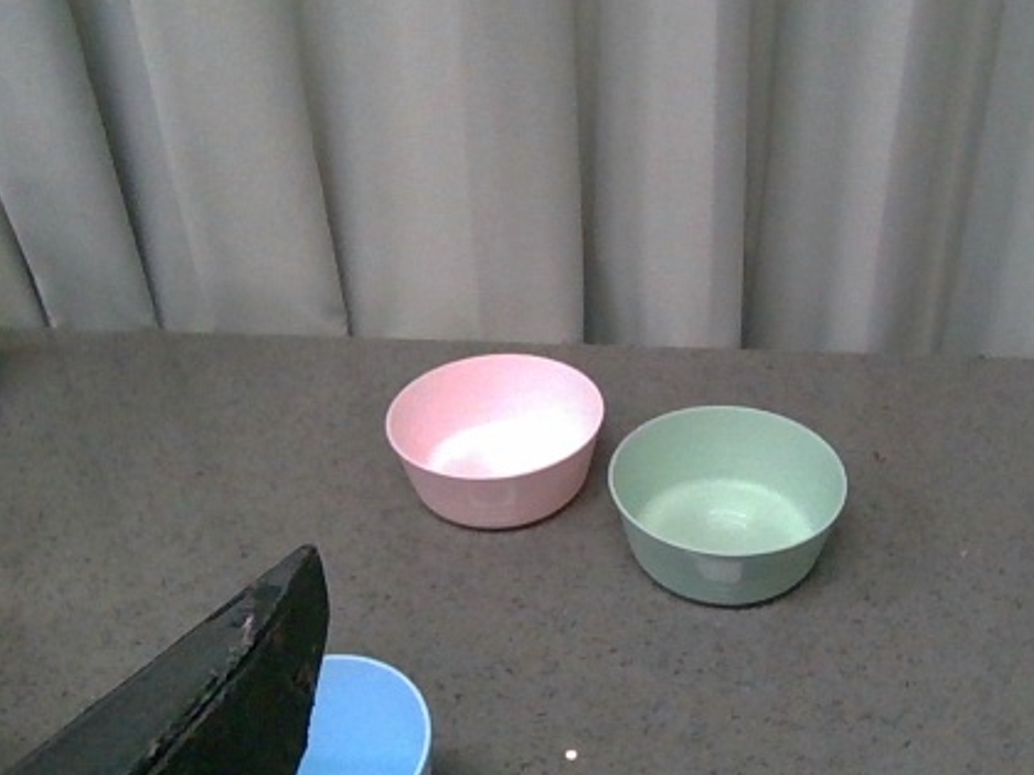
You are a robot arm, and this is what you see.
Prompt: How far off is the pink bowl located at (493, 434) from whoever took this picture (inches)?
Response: 23.6 inches.

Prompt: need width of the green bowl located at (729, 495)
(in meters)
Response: 0.115 meters.

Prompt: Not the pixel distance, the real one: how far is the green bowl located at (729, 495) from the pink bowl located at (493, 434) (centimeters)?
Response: 15.2 centimeters.

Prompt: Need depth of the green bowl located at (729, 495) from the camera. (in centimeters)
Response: 54.4 centimeters.

